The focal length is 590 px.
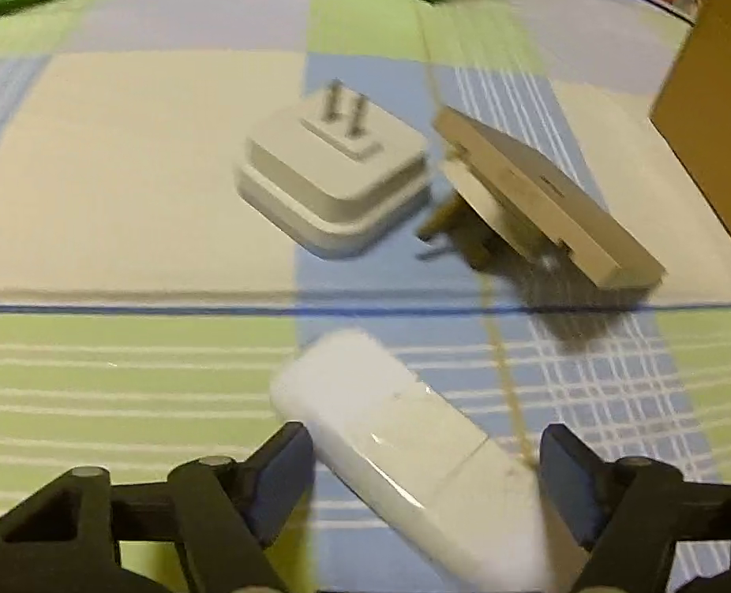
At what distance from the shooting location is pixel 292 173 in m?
0.208

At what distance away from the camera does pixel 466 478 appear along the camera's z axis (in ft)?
0.476

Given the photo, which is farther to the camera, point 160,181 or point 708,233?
point 708,233

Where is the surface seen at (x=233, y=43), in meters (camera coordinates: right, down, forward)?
(-0.077, -0.140, 0.304)

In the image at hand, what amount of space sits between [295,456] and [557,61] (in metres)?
0.322

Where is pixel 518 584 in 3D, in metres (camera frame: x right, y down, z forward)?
(0.037, 0.073, 0.132)

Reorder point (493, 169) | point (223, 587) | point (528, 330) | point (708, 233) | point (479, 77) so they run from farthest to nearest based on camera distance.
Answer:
point (479, 77) → point (708, 233) → point (528, 330) → point (493, 169) → point (223, 587)

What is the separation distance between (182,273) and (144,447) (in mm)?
67

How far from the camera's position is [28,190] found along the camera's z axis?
0.219 meters

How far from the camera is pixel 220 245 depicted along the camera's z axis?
21.6 centimetres

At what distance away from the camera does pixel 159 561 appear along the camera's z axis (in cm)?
14.2

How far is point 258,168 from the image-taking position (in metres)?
0.220

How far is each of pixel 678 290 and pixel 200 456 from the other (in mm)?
209

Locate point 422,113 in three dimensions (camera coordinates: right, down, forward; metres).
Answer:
(0.028, -0.092, 0.287)

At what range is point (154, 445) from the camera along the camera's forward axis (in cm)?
16.6

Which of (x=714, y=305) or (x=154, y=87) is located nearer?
(x=714, y=305)

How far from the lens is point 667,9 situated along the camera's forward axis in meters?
0.471

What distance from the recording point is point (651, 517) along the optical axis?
77 millimetres

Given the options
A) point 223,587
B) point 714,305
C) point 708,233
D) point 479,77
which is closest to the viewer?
point 223,587

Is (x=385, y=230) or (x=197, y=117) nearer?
(x=385, y=230)

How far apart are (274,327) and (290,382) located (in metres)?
0.036

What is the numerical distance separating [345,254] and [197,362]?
68 millimetres
